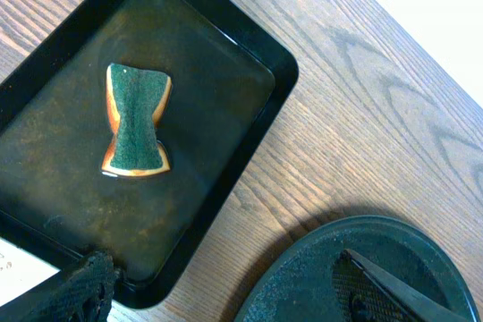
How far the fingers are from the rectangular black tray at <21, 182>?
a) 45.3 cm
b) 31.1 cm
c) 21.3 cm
c
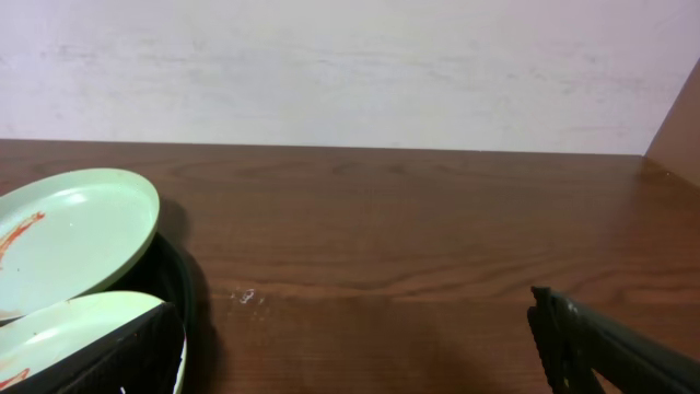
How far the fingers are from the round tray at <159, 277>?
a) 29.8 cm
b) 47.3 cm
a
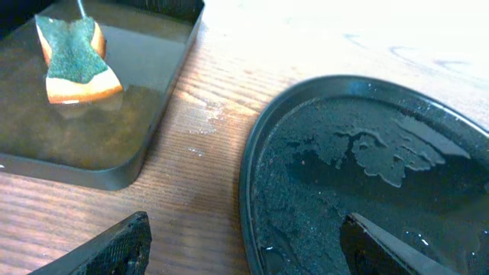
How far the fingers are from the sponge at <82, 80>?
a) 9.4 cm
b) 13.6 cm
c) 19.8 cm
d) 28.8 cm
c
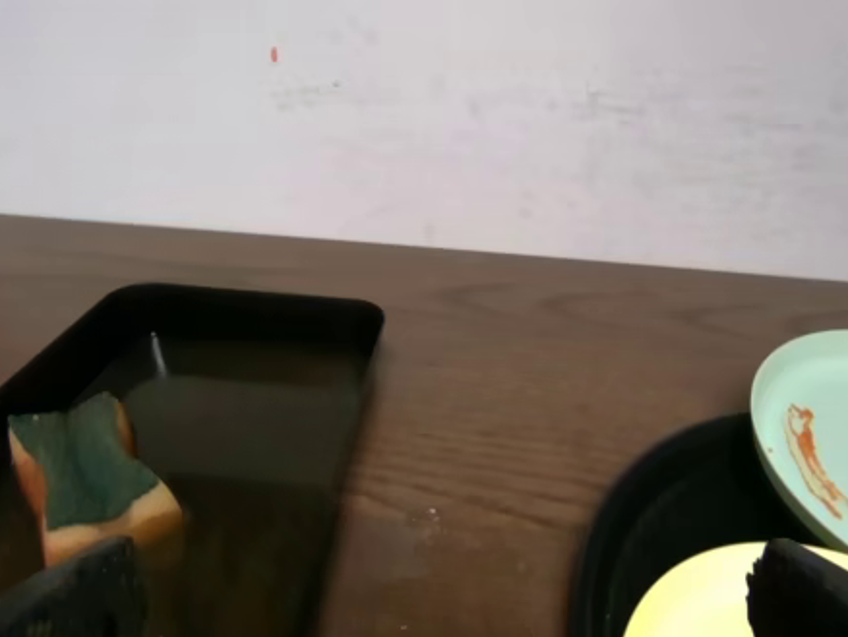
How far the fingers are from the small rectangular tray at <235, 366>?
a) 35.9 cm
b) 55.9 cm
a
